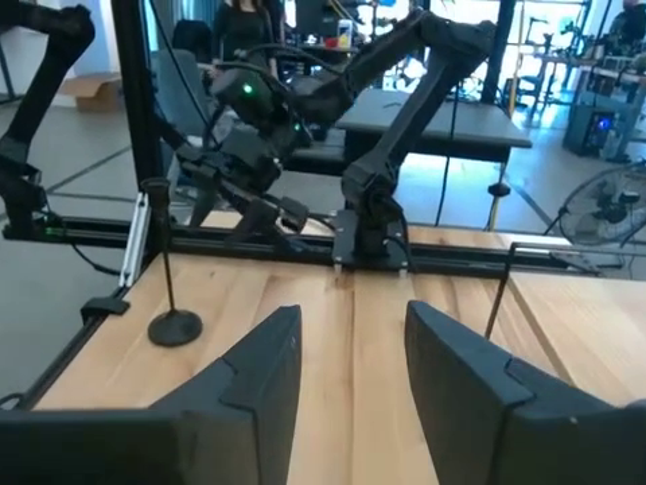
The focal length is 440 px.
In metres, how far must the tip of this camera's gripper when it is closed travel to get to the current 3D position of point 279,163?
0.465

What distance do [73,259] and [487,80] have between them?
210.5cm

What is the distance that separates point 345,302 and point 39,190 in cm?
55.2

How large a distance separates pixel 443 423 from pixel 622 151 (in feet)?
16.632

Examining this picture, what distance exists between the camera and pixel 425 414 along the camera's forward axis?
0.301 feet

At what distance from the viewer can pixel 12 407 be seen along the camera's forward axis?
44.6 centimetres

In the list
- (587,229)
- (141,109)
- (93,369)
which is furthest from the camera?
(587,229)

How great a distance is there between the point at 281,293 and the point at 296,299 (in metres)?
0.029

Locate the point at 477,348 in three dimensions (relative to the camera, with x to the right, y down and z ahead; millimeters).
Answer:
(28, 19, 79)

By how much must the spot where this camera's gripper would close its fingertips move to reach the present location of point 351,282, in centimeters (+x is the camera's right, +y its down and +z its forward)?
(3.7, 4.4, 58.5)

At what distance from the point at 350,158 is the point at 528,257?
1.604ft

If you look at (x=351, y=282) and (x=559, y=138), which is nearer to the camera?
(x=351, y=282)

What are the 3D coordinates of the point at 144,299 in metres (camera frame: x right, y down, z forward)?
(-0.257, 0.083, 0.624)

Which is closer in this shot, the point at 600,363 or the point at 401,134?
the point at 600,363

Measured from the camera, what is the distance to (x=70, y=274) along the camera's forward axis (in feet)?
6.985

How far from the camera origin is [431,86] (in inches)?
25.58

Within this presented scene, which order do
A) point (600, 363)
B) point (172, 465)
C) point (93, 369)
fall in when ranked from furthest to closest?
point (93, 369) > point (600, 363) > point (172, 465)

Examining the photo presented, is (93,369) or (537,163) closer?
(93,369)

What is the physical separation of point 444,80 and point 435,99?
0.095 ft

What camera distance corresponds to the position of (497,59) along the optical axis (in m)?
1.330

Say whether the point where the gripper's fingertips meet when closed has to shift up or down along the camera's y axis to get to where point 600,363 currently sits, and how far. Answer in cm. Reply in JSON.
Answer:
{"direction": "down", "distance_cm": 7.5}

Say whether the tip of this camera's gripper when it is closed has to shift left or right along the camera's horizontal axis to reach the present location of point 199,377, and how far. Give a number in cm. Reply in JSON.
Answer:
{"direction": "left", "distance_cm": 2.8}

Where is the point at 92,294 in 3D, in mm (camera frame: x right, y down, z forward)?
(-1069, 240, 1993)

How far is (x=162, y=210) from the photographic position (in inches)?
19.03

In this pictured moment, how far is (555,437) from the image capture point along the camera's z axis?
0.052m

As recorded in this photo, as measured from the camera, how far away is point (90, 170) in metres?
3.352

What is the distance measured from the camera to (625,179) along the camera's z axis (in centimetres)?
245.2
